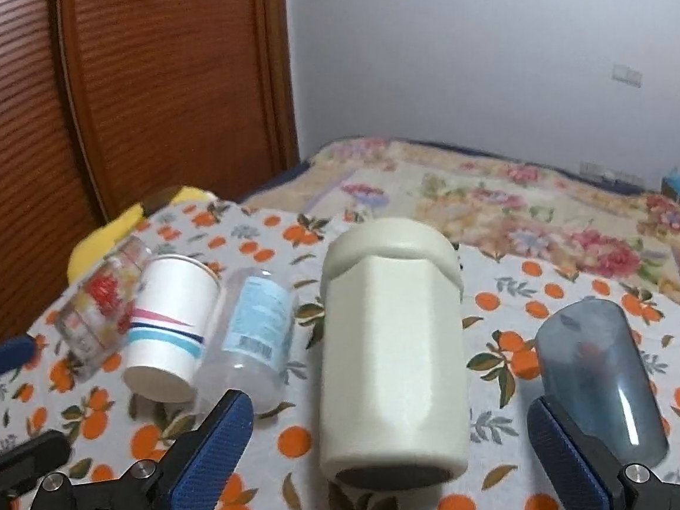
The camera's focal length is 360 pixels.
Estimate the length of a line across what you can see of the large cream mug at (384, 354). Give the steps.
True size: about 6.9 cm
Edges: (322, 356), (464, 353)
Apparent size = sqrt((464 - 322)^2 + (356 - 353)^2) = 142 px
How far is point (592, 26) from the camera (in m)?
1.27
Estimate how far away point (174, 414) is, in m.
0.20
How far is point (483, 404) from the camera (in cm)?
21.8
